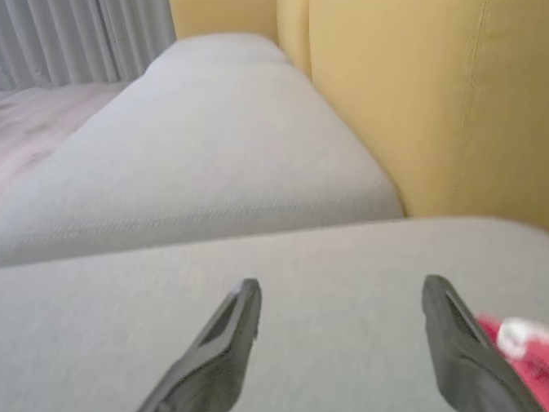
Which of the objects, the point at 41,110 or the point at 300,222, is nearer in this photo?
the point at 300,222

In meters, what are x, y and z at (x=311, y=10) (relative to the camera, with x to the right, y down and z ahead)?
(0.126, -0.637, 1.395)

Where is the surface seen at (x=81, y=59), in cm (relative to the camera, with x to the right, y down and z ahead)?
(-145.7, -111.2, 347.0)

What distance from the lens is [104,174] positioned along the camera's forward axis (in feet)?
1.951

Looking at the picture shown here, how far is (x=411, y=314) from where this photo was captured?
25.1 cm

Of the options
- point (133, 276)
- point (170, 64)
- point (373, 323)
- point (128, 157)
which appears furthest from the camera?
point (170, 64)

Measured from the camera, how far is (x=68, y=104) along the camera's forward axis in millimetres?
2843

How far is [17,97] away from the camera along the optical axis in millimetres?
3177

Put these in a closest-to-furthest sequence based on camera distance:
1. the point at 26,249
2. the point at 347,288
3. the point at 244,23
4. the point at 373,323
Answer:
the point at 373,323 < the point at 347,288 < the point at 26,249 < the point at 244,23

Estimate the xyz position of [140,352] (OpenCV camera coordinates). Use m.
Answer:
(-0.079, 0.087, 0.242)

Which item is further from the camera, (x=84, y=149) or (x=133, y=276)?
(x=84, y=149)

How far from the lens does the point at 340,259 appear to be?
321 millimetres

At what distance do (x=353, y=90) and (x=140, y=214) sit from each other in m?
0.520

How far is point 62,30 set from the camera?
3.358m

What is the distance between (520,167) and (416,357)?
13.61 inches

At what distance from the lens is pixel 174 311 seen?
27.7 centimetres

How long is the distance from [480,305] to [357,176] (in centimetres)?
33.3

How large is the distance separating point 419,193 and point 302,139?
0.218 m

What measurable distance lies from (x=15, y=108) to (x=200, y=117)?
2605 millimetres

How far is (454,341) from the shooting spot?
7.8cm

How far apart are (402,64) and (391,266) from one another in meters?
0.375

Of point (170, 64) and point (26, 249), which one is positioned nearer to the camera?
point (26, 249)

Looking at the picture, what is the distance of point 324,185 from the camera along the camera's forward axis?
545mm
